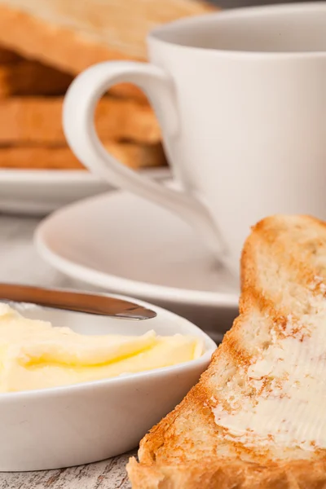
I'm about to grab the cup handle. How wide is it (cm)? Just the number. 3.9
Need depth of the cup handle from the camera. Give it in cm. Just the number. 44.4
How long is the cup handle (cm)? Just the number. 8.3
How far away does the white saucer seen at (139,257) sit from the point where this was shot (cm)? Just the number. 46.9
